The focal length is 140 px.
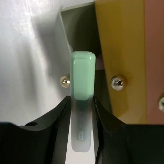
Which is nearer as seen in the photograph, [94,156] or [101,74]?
[101,74]

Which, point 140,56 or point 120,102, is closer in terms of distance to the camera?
point 140,56

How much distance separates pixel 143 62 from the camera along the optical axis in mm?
140

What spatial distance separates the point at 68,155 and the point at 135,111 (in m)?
0.266

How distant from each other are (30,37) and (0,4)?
0.203 feet

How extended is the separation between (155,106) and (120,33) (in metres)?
0.091

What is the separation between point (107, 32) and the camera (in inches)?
6.91

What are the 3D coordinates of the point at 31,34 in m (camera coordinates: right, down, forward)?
(-0.089, -0.085, 0.248)

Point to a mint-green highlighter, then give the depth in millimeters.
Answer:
[82, 85], 127 millimeters

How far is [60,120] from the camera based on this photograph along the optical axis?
3.33 inches

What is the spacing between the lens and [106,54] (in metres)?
0.195

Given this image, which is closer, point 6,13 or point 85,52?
point 85,52

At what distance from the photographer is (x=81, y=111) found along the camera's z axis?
0.138m

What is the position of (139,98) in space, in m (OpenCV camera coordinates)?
(0.071, 0.021, 0.166)

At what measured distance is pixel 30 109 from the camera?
0.286m

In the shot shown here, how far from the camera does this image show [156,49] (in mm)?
121

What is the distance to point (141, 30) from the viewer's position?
0.420ft

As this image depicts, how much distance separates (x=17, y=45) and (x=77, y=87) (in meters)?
0.172
